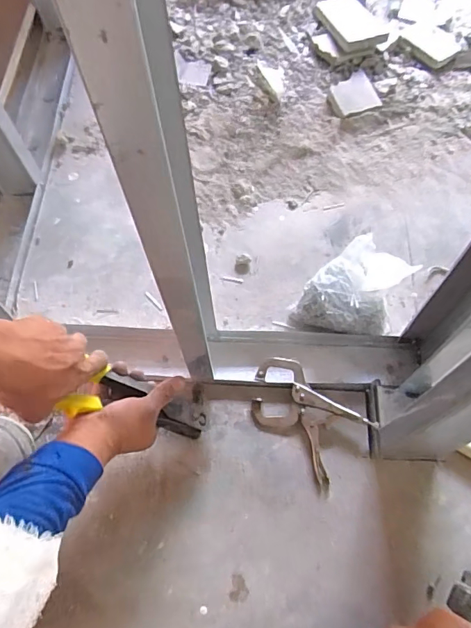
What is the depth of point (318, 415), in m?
0.588
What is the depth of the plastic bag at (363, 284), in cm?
62.8
